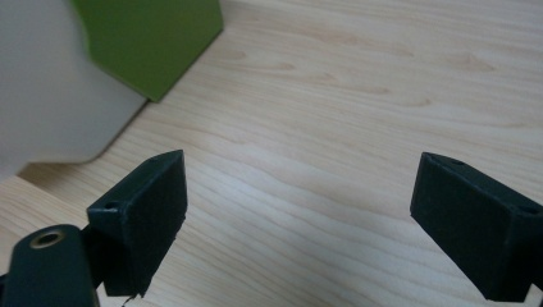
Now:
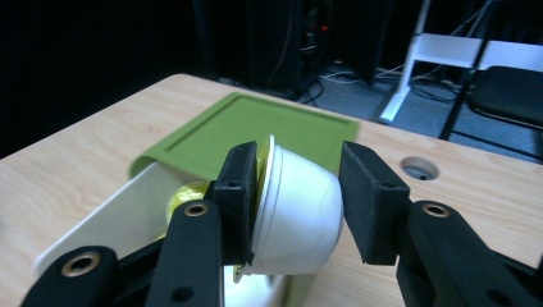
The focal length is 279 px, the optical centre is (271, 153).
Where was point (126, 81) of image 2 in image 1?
out of view
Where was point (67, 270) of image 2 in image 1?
on the gripper
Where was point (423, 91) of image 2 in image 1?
out of view
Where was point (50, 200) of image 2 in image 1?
out of view
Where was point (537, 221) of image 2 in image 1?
[427, 16]
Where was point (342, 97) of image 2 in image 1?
out of view
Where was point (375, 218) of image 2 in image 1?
on the gripper
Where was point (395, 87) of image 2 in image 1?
out of view
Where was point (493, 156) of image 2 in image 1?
out of view
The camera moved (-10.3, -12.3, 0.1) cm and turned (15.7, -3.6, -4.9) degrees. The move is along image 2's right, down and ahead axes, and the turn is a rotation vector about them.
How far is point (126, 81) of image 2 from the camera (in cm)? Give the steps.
Match in image 1: out of view, so can't triangulate
Depth by eye ~ 109.2 cm
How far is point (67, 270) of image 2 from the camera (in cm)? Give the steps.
Match in image 1: it moves with the camera, so can't triangulate
Depth by eye ~ 5.2 cm
